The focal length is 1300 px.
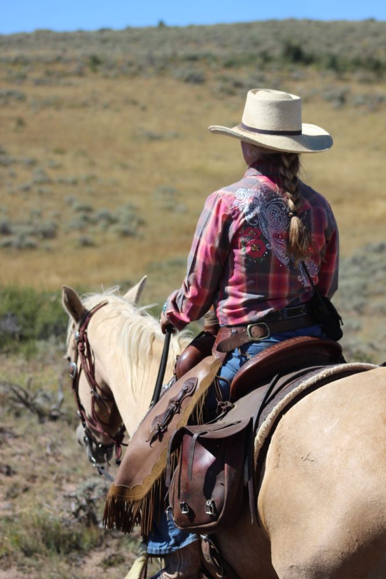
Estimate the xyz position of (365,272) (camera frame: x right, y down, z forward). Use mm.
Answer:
(4012, -398, 30250)

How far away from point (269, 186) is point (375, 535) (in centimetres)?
183

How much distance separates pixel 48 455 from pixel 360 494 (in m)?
8.54

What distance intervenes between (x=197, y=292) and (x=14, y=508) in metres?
5.34

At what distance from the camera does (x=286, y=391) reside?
507 centimetres

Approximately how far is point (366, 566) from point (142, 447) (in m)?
1.74

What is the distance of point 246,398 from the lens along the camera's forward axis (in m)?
5.33

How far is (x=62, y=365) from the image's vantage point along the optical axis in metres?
16.8

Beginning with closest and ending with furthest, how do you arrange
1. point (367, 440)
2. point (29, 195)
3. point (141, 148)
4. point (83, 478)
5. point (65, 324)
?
1. point (367, 440)
2. point (83, 478)
3. point (65, 324)
4. point (29, 195)
5. point (141, 148)

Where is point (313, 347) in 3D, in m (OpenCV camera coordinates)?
(0.52, 0.25, 5.55)

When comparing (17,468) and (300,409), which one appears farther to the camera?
(17,468)

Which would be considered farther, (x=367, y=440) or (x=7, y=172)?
(x=7, y=172)

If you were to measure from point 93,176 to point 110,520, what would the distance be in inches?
2111

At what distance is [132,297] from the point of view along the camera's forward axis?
27.4ft

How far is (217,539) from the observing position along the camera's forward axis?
543 cm

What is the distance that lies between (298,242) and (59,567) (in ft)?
14.5

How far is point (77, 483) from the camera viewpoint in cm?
1157

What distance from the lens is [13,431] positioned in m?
13.3

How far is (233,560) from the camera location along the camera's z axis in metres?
5.41

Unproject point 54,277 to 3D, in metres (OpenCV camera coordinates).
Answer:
(-3.57, -0.31, 33.47)

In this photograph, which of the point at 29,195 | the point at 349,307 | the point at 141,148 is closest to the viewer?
the point at 349,307

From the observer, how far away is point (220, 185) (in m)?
55.9

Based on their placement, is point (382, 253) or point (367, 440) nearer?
point (367, 440)
